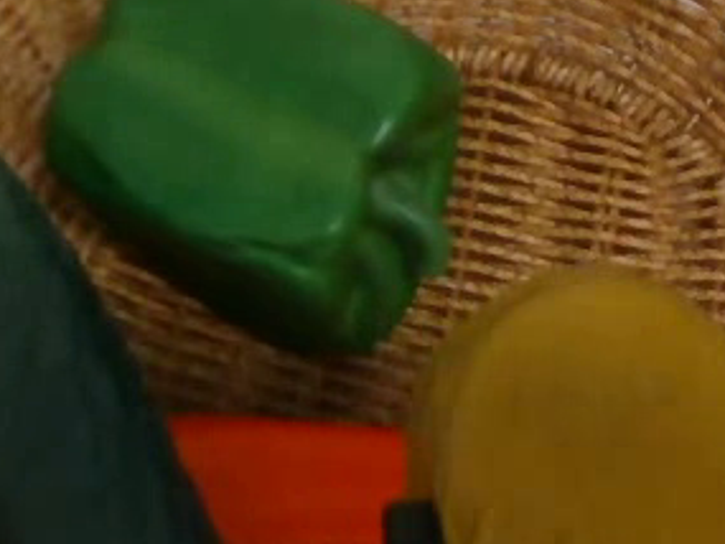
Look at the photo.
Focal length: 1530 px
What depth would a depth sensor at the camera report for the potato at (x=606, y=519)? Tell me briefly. Roughly 6.9 inches.
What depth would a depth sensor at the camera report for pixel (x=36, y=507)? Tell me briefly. Roughly 9.9 inches.
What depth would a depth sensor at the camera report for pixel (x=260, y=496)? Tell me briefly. Roughly 12.0 inches.
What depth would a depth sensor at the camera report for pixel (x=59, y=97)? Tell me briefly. Roughly 12.8 inches.
